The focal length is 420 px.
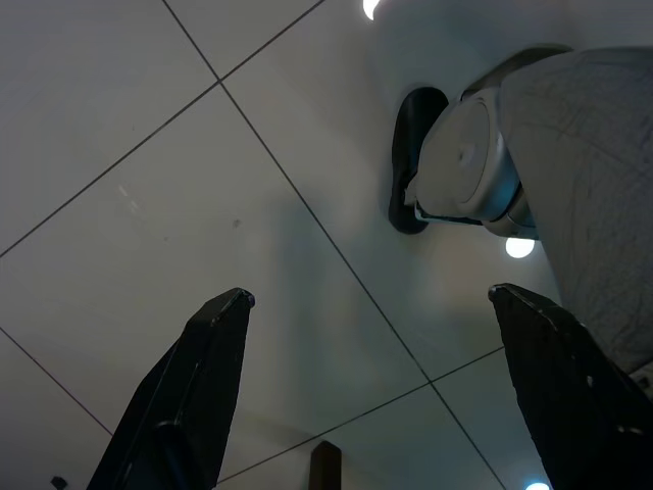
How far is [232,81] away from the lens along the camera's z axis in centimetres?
54.6

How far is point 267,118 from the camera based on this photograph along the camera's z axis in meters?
0.560

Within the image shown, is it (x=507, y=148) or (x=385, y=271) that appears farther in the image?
(x=385, y=271)

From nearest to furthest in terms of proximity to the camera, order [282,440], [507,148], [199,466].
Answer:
[199,466] < [507,148] < [282,440]

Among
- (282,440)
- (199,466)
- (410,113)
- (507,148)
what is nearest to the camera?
(199,466)

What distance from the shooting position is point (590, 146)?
0.129 meters

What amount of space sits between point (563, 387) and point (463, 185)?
0.163 metres

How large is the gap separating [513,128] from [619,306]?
0.338ft

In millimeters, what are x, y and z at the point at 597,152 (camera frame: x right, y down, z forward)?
(81, -27, 125)

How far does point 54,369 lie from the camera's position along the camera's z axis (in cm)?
71.2

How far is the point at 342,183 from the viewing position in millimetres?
586

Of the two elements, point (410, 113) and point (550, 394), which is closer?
point (550, 394)

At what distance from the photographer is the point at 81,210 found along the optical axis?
0.606 m

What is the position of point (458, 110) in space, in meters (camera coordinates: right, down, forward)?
(0.078, -0.080, 0.253)

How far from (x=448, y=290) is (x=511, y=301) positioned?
551 mm

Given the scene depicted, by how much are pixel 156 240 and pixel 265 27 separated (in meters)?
0.335

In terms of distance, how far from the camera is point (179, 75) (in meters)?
0.545

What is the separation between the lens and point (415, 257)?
616 mm

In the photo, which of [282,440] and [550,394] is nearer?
[550,394]

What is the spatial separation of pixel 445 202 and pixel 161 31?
46.5 centimetres

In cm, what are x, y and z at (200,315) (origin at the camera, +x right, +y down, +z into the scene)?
(-2.8, 1.6, 8.9)

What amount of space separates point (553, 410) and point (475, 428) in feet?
2.403

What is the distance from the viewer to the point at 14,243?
626 mm
